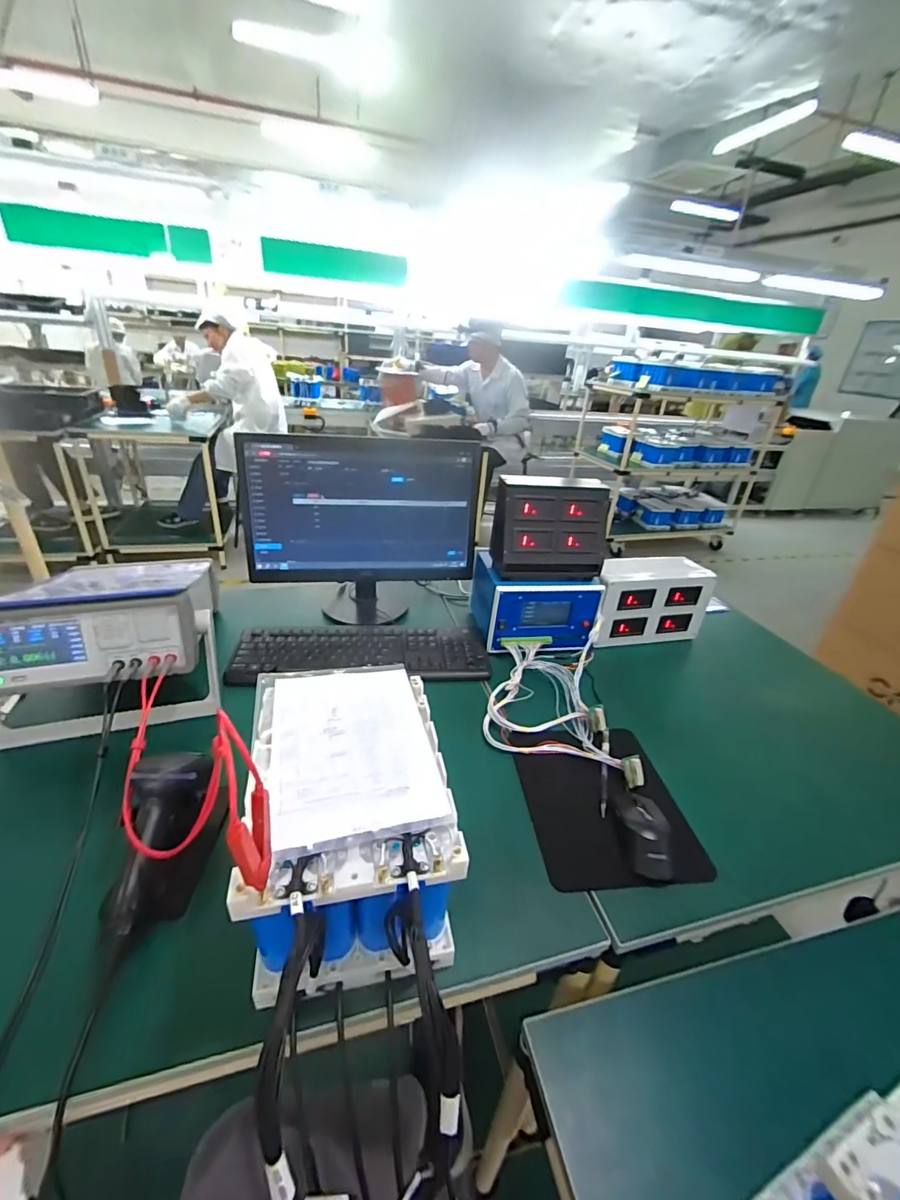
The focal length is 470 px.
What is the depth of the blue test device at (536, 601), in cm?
93.2
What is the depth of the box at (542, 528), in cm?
85.5
